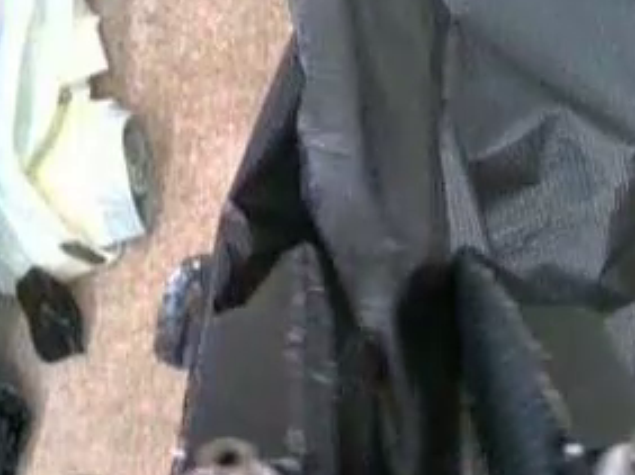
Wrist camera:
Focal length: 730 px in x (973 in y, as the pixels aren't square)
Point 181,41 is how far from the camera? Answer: Along the camera's viewing axis, point 181,41 is 59.6 cm out.
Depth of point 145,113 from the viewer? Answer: Measured from the camera, point 145,113 is 59.0 cm away.
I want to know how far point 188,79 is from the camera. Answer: The distance from the camera to point 188,79 is 58.2 cm.
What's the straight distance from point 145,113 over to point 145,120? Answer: The real-world distance between point 145,113 and point 145,120 is approximately 0.5 cm.
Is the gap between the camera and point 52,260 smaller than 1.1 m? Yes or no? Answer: Yes.
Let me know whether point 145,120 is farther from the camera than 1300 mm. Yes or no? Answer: No.
